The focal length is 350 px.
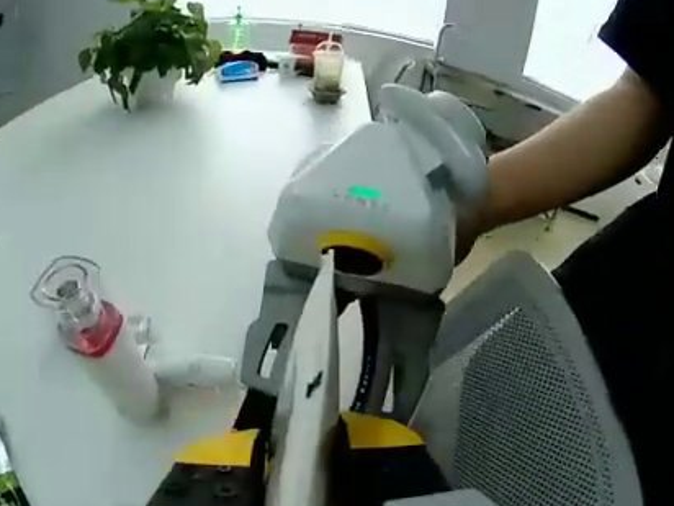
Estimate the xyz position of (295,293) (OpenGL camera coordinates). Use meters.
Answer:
(-0.020, -0.020, -0.167)

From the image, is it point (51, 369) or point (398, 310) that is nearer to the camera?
point (398, 310)

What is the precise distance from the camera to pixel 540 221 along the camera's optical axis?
235.5cm

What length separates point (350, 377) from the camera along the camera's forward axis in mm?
319

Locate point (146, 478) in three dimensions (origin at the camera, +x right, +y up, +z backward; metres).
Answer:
(-0.147, -0.185, -0.203)

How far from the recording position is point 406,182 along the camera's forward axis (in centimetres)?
11.2

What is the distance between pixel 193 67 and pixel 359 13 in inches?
63.47

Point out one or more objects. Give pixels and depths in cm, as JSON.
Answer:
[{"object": "pump bottle", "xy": [89, 333], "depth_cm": 15.8}]

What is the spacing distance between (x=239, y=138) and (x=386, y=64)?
178.3cm

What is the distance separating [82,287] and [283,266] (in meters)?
0.112

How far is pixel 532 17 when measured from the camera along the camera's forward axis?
170.1cm

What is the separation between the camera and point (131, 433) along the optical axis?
22.9cm

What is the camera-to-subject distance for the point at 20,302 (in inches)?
11.22

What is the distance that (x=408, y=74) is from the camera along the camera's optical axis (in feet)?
6.707

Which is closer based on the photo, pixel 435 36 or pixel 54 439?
pixel 54 439

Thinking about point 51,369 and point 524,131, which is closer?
point 51,369

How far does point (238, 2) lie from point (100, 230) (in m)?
2.181

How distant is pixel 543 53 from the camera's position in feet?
6.159
